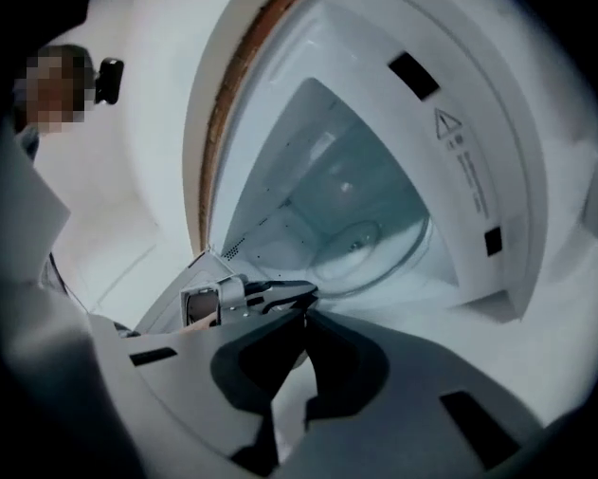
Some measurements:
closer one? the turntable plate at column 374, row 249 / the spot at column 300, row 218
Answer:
turntable plate at column 374, row 249
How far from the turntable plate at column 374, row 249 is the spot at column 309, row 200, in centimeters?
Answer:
21.4
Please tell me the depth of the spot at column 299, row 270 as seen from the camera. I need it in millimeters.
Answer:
346
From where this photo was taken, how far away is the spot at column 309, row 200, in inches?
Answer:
14.6
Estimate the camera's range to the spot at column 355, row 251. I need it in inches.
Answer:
10.4
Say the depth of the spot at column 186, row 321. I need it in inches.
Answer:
5.9
